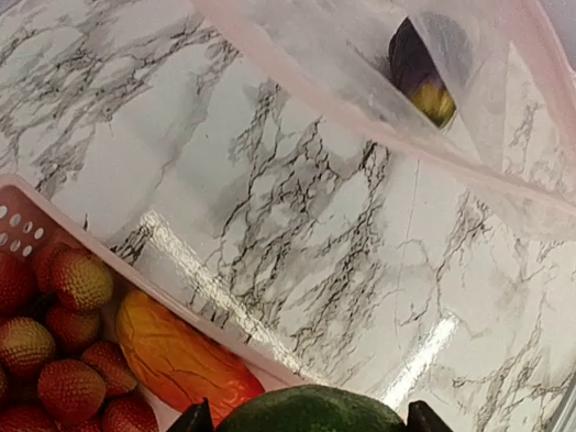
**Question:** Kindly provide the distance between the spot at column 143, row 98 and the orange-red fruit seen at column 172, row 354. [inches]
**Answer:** approx. 8.0 inches

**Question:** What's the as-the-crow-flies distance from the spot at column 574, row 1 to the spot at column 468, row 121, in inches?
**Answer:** approx. 12.7 inches

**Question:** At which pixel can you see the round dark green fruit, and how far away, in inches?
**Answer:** column 314, row 431, 2.7 inches

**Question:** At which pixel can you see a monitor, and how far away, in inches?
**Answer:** I don't see any monitor in this image.

